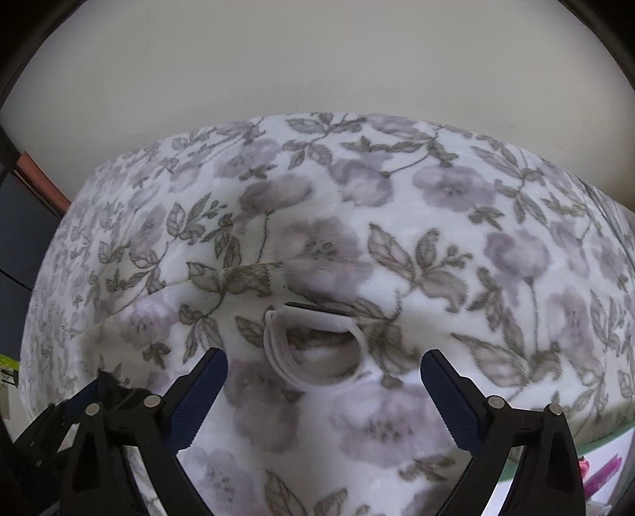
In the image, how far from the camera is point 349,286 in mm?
154

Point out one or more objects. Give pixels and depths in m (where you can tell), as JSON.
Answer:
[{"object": "white wristband", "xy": [313, 349], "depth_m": 0.145}, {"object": "green-rimmed tray", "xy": [594, 445]}]

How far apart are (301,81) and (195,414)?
1.077 feet

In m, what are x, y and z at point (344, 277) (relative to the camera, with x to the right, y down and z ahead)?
(0.014, -0.002, 0.156)

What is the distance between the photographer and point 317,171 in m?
0.205

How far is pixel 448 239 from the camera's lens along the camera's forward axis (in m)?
0.159

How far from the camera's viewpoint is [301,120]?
246 mm

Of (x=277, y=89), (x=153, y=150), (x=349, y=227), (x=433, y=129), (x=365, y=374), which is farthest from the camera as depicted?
(x=153, y=150)

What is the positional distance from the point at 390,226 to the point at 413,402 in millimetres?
120

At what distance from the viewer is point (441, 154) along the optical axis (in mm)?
194

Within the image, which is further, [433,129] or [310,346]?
[433,129]

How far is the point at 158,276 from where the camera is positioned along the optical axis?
0.626 ft

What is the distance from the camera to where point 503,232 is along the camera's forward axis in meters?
0.154

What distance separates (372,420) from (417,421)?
2.7cm

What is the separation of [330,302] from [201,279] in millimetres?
99

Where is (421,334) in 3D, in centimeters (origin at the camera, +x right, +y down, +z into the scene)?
(6.0, 3.3, 13.7)

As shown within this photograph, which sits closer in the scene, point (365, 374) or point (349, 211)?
point (365, 374)

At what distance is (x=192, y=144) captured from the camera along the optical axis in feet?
0.913
